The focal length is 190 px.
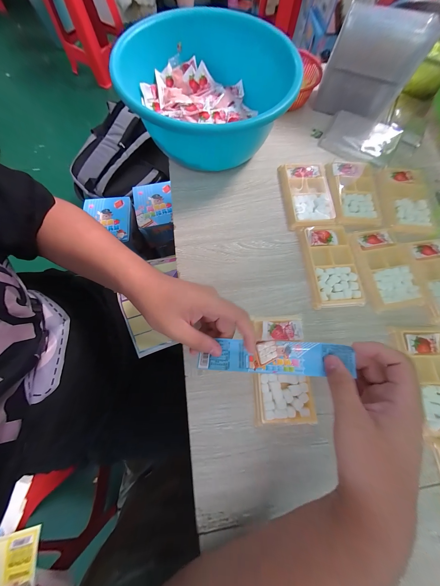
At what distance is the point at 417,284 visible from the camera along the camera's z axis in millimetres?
293

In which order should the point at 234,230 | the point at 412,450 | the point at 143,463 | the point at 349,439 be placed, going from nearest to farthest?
1. the point at 412,450
2. the point at 349,439
3. the point at 234,230
4. the point at 143,463

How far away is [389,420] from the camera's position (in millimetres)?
152

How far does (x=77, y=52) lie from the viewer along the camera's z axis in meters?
1.27

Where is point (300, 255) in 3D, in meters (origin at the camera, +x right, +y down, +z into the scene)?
(0.133, -0.063, 0.312)

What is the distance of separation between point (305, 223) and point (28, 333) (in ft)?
1.42

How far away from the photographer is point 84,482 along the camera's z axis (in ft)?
2.50

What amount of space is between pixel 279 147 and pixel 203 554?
61.5 cm

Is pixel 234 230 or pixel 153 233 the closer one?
pixel 234 230

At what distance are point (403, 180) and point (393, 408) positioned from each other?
1.352 feet

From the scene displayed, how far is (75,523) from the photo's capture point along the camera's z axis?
648 millimetres

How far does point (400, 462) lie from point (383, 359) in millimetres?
78

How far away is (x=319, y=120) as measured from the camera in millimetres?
398

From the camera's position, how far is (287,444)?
233 mm

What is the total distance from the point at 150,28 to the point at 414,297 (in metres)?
0.63

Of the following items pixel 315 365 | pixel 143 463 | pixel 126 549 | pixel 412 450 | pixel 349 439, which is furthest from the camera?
pixel 143 463

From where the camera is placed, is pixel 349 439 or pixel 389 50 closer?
pixel 349 439

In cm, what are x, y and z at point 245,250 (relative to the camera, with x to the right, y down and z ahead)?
(4.3, -7.1, 31.6)

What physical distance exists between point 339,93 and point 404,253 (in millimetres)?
337

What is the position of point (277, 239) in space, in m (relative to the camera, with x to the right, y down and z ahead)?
(0.098, -0.092, 0.322)

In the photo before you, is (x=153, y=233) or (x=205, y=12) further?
(x=153, y=233)

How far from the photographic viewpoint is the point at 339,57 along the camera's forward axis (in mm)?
324

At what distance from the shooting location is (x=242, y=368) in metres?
0.21
